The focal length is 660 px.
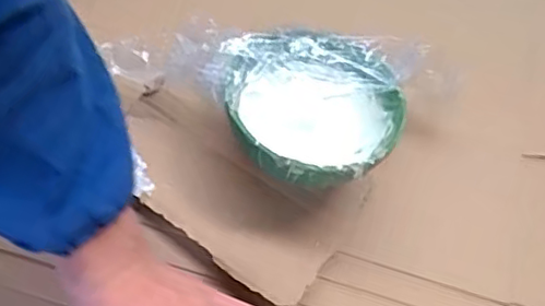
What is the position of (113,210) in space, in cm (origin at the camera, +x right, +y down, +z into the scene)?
(-9.4, 3.4, 38.6)

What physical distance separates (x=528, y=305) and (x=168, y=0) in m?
1.02

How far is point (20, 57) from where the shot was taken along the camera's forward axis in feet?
1.14

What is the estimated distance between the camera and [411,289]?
507mm

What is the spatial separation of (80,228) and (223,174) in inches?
6.64

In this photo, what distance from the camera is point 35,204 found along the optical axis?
1.243ft

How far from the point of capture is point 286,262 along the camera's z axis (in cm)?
47.9

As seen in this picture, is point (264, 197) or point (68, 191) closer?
point (68, 191)

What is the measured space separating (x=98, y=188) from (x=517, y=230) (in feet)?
1.11

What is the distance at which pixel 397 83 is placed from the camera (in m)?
0.50

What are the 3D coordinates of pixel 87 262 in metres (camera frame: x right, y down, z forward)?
(-0.117, 0.069, 0.412)

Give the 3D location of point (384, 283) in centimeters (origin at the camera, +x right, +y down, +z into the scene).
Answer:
(8.6, 10.0, 50.6)

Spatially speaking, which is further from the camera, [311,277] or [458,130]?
[458,130]

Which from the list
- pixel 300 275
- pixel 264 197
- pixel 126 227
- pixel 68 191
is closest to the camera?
pixel 68 191

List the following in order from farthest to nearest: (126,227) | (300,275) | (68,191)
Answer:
(300,275), (126,227), (68,191)

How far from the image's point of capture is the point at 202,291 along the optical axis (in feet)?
1.43

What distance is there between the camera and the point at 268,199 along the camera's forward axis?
522mm

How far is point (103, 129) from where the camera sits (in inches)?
15.42

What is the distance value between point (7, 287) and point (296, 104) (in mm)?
259

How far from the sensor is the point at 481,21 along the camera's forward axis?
0.92 m

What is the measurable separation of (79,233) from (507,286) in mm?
325

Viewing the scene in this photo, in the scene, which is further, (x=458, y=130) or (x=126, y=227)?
(x=458, y=130)

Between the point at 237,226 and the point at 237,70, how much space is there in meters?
0.12
